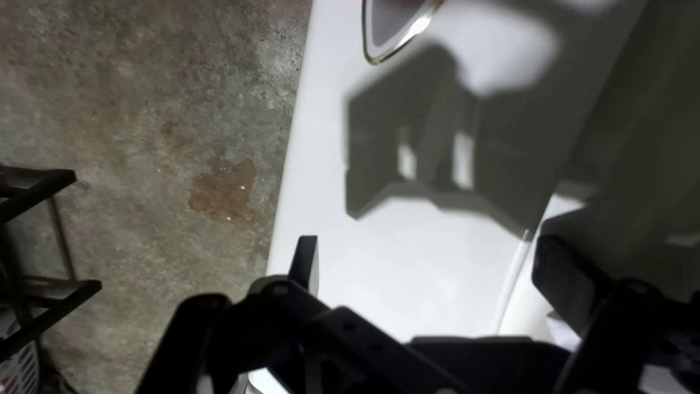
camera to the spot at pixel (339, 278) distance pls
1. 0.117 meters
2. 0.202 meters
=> 2.
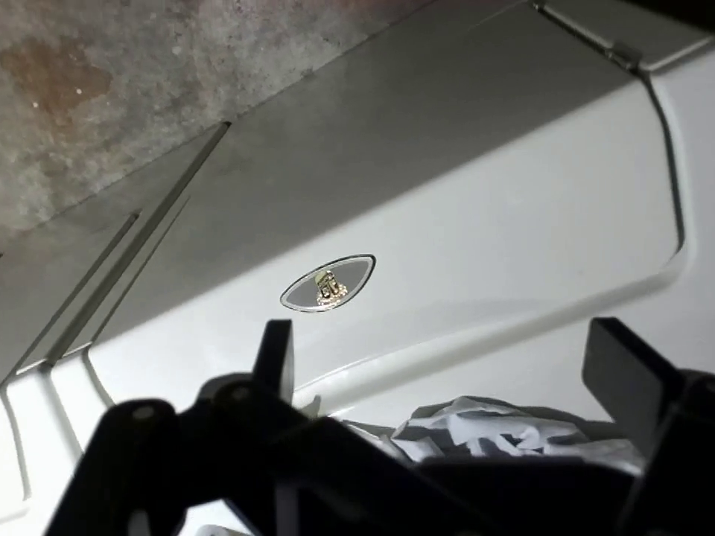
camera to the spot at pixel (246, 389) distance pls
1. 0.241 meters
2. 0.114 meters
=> 2.
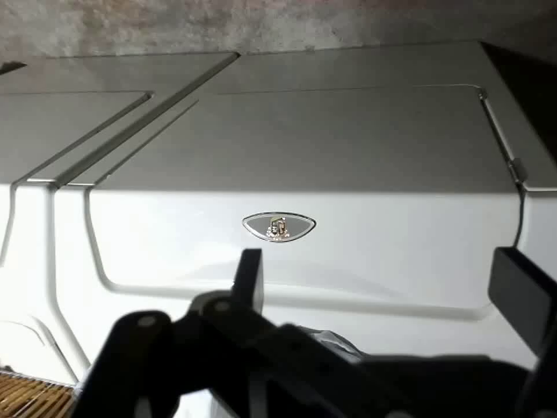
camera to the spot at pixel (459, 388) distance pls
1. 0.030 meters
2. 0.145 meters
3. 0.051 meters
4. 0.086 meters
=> 4.
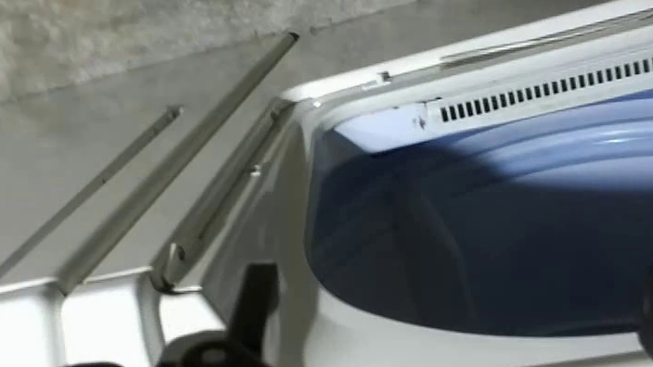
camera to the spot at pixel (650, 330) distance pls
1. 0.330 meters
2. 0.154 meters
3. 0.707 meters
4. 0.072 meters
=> 2.
